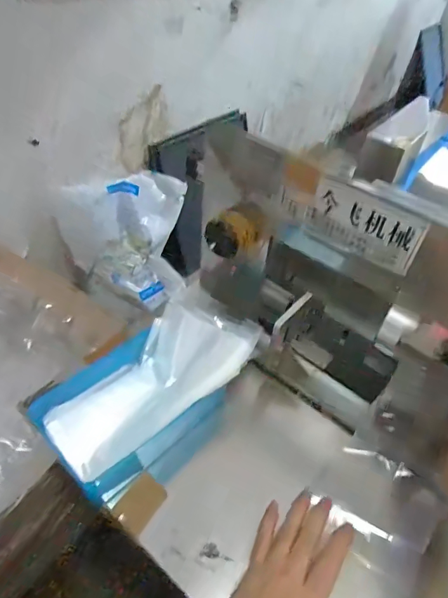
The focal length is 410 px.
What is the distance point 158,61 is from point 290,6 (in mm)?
716

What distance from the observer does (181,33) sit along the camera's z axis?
1.449m

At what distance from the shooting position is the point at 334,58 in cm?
232.0

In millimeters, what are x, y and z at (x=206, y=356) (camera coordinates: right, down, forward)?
(-21, 70, 502)

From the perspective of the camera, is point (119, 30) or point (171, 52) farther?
point (171, 52)

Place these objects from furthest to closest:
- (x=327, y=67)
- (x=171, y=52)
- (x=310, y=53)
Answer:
(x=327, y=67) → (x=310, y=53) → (x=171, y=52)

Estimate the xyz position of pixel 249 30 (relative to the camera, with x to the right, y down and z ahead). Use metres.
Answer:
(0.101, -1.080, 1.664)

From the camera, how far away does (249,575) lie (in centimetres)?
38.7

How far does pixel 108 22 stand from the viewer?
1.202 metres

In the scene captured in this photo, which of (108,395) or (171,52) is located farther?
(171,52)

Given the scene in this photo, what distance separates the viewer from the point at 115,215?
55.02 inches

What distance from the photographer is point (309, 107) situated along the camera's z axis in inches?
94.49

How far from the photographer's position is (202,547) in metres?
0.438

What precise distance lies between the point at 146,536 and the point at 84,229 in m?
1.124

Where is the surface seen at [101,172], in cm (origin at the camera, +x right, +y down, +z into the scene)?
(-39.3, -40.5, 132.2)

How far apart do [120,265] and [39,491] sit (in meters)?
1.015

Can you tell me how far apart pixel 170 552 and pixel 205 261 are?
36.3 cm

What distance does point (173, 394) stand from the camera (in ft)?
1.668

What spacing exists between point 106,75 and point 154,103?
272 millimetres

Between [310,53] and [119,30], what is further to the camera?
[310,53]

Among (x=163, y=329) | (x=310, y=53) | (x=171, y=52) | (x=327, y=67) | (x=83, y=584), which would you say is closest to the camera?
(x=83, y=584)

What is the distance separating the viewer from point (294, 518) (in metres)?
0.418

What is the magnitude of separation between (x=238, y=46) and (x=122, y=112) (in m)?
0.616
